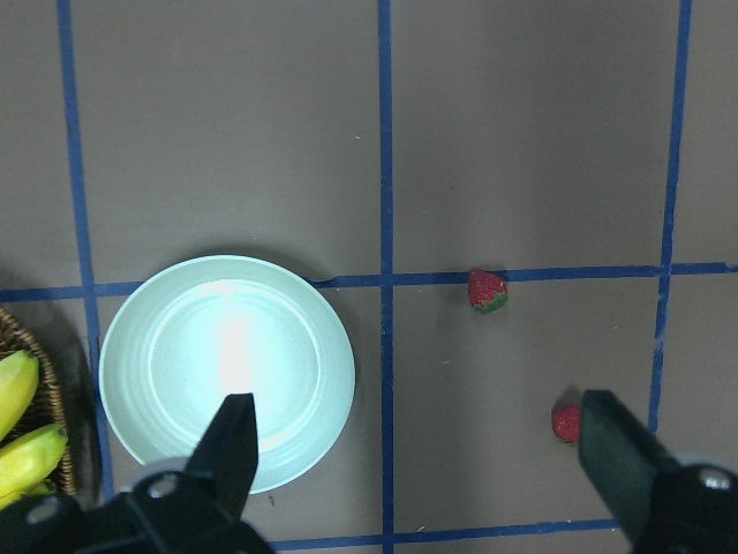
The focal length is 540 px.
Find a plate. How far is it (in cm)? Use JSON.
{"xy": [219, 326], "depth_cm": 43.6}
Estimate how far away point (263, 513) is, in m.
0.47
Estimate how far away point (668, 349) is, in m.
0.47
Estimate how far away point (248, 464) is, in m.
0.14
